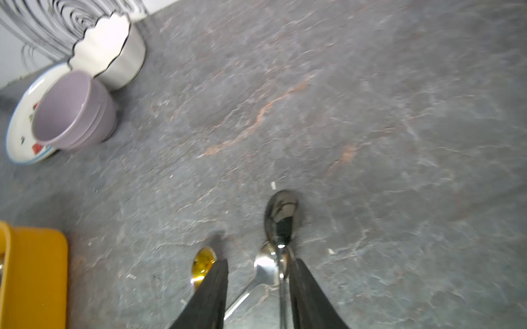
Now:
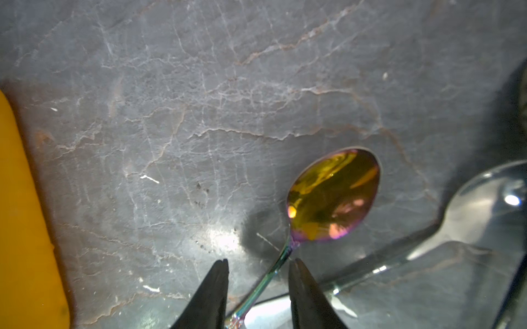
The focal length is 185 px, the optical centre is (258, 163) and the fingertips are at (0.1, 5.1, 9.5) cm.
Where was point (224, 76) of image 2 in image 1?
[169, 219]
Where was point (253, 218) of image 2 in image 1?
[179, 291]
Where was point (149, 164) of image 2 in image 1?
[131, 268]
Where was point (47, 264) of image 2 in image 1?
out of view
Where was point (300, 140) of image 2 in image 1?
[198, 244]
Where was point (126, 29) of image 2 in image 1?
[130, 202]
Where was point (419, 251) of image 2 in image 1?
[248, 292]
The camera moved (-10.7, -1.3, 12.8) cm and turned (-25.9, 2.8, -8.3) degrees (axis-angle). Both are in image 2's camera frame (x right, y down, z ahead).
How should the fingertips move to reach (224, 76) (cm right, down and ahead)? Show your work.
In image 1: (169, 219)
Lens distortion: small
Corrected for the turn = (169, 219) rotated by (25.9, -2.8, 8.3) degrees = (158, 120)
Disparity in x = 158 - 224 = -66 px
Pixels from centre = 158 - 258 = -100 px
Depth = (focal length × move right - pixels from centre × move ahead) / disparity = (185 × (-10.7) - (-100) × 12.8) / (-66) = (-1979.5 - (-1280)) / (-66) = -699.5 / (-66) = 10.6 cm
Right of the camera ≈ -1.9 cm
Down from the camera ≈ -4.7 cm
Offset = (right, down, depth) - fingertips = (-1.9, -4.7, 10.6) - (0.1, 5.1, 9.5) = (-2.0, -9.8, 1.1) cm
Between the fingers? no
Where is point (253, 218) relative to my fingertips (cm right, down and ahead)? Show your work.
In image 1: (179, 291)
Lens distortion: small
Corrected for the turn = (179, 291) rotated by (25.9, -2.8, 8.3) degrees = (172, 182)
Disparity in x = 172 - 253 = -81 px
Pixels from centre = 172 - 258 = -86 px
Depth = (focal length × move right - pixels from centre × move ahead) / disparity = (185 × (-10.7) - (-86) × 12.8) / (-81) = (-1979.5 - (-1100.8)) / (-81) = -878.7 / (-81) = 10.8 cm
Right of the camera ≈ -0.3 cm
Down from the camera ≈ 3.0 cm
Offset = (right, down, depth) - fingertips = (-0.3, 3.0, 10.8) - (0.1, 5.1, 9.5) = (-0.4, -2.1, 1.3) cm
Between the fingers? no
